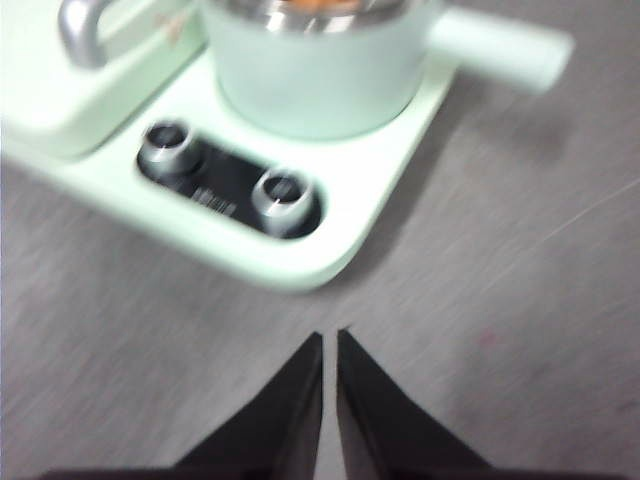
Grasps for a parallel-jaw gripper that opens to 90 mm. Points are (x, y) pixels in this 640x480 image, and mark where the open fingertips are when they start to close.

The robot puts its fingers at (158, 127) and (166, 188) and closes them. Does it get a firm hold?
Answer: Yes

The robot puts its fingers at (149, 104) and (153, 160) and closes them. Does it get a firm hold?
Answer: No

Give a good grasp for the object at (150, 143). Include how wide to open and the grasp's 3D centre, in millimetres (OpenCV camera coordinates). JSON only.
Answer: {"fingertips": [[147, 120], [201, 193]], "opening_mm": 77, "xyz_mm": [-102, -55, 298]}

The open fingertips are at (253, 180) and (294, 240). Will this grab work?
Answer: Yes

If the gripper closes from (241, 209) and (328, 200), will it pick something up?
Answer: Yes

